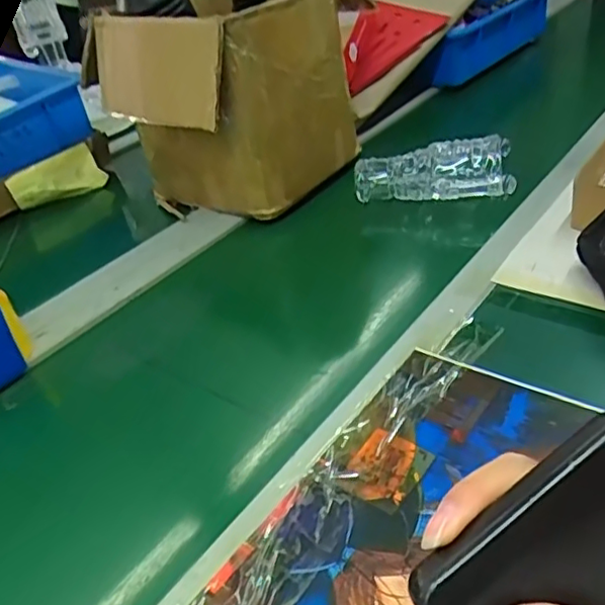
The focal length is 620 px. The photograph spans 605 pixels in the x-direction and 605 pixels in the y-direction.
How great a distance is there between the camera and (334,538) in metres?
0.40

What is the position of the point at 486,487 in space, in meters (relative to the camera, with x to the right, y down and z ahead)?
(0.060, 0.060, 0.198)

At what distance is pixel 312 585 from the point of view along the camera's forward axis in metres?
0.37

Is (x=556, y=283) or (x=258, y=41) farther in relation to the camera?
(x=258, y=41)

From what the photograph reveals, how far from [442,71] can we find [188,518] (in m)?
0.84

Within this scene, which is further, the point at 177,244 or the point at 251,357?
the point at 251,357

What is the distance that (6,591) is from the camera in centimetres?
79.8

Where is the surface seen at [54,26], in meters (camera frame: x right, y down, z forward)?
(-0.435, -0.485, 1.140)

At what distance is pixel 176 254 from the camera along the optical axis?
30.35 inches

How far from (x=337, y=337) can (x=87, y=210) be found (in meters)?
0.42

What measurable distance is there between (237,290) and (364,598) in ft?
1.83

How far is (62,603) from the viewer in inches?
32.93

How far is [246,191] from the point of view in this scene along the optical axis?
76.9cm

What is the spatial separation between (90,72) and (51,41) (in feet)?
1.33

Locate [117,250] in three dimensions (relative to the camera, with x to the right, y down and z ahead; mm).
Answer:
(-299, -85, 1044)

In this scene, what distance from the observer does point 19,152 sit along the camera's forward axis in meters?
0.92

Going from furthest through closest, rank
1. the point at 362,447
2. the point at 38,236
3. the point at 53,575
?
1. the point at 38,236
2. the point at 53,575
3. the point at 362,447

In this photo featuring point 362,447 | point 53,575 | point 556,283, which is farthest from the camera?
point 53,575

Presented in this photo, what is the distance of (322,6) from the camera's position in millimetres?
732

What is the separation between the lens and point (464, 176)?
0.74 metres

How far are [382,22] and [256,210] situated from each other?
0.47m

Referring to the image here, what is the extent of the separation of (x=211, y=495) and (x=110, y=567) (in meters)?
0.17

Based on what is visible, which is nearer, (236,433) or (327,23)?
(327,23)
